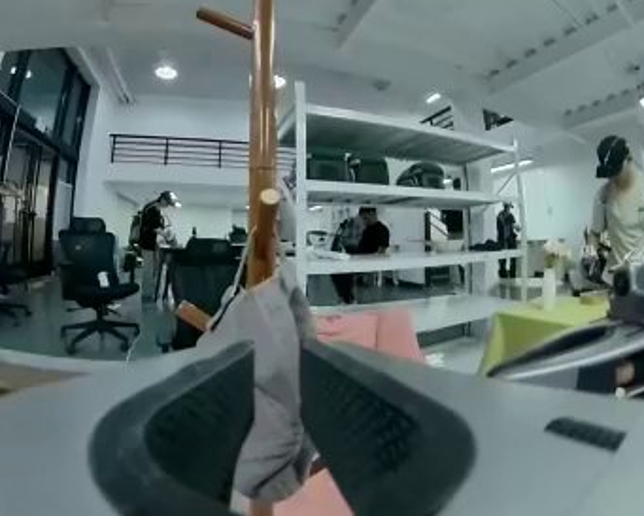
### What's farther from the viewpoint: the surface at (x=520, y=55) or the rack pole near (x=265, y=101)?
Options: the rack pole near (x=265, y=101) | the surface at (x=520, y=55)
the surface at (x=520, y=55)

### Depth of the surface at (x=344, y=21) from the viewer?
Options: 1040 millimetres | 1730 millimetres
1730 millimetres

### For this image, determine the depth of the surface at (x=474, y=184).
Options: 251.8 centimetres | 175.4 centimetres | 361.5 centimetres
251.8 centimetres

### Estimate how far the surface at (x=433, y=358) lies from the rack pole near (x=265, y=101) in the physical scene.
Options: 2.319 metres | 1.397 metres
2.319 metres

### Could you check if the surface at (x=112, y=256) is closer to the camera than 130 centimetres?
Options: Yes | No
No

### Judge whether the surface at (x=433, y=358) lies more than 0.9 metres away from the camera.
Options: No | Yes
Yes

